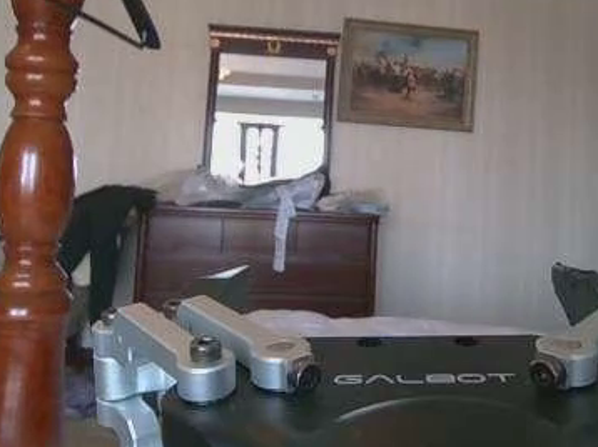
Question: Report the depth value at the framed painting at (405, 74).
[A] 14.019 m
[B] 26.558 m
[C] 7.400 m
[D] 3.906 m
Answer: D

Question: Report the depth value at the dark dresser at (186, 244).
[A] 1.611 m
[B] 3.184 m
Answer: B

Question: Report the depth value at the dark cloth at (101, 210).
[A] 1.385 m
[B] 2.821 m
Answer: B

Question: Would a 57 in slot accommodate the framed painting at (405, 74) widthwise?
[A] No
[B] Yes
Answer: B

